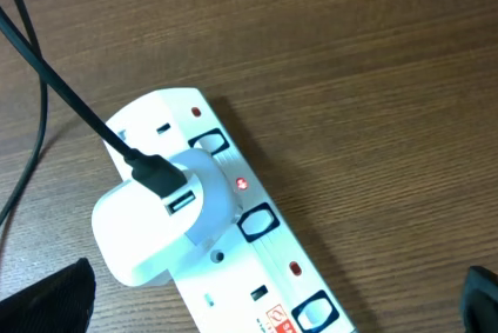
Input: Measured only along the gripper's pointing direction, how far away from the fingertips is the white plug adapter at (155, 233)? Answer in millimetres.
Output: 69 mm
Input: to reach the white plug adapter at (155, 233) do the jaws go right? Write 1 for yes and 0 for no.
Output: 0
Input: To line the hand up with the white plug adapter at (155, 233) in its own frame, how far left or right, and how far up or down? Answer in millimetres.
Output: left: 56 mm, then down: 39 mm
